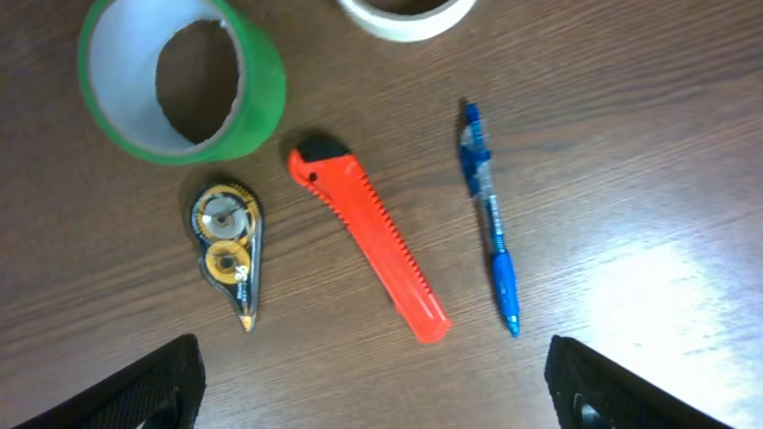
In the wrist camera image, the vertical offset of the white tape roll at pixel (x=396, y=28) from the gripper's pointing line is 3 inches up.
Counting only the direction the gripper points, the green tape roll at pixel (x=131, y=28) is ahead of the jaw tips by 6 inches.
Your fingertips get to the red box cutter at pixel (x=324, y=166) if you move the hand 1 inch to the left, 0 inches up and 6 inches forward.
The lateral move that lines the hand up with the green tape roll at pixel (x=131, y=28) is 5 inches to the left.
In the pointing direction, the distance still to close between the jaws and the white tape roll at pixel (x=396, y=28) is 6 inches.
For the jaws to point directly at the green tape roll at pixel (x=131, y=28), the camera frame direction is up.
